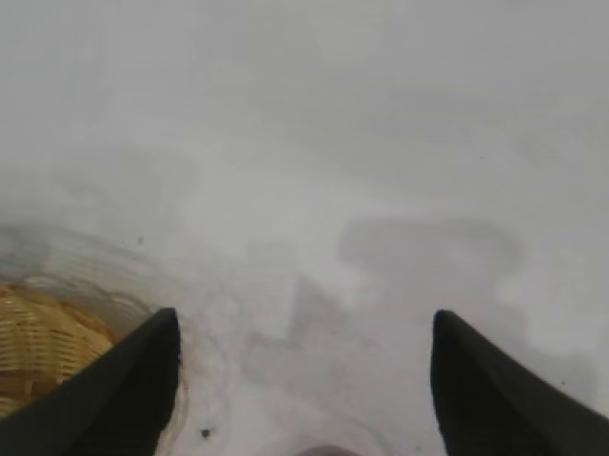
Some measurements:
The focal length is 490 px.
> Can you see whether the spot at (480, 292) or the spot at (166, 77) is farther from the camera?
The spot at (166, 77) is deeper.
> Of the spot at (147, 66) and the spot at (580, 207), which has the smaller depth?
It's the spot at (580, 207).
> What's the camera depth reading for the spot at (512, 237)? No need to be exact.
It's about 25cm away.
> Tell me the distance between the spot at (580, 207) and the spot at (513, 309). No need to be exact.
Around 6cm.
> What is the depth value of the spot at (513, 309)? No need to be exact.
25cm.
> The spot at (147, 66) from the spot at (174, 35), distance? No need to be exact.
Estimated: 3cm.
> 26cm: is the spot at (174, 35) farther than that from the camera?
yes
